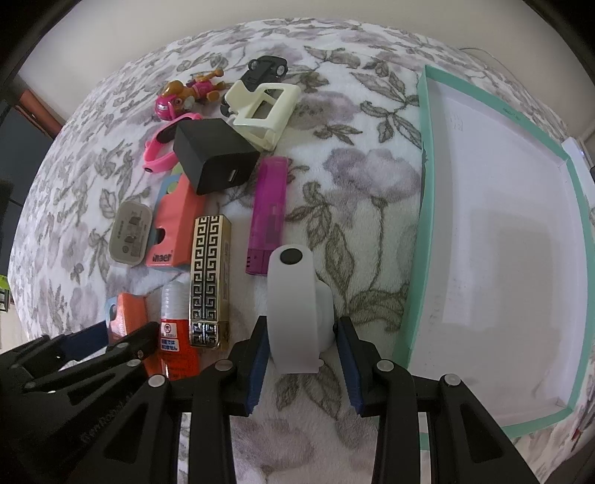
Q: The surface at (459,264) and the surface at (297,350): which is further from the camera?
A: surface at (459,264)
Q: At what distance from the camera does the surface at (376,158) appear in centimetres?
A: 14.6
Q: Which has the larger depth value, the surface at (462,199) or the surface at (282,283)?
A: surface at (462,199)
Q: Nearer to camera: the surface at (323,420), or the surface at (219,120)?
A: surface at (323,420)
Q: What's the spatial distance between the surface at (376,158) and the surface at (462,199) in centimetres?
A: 7.1
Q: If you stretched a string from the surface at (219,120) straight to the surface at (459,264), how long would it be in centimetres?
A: 19.2
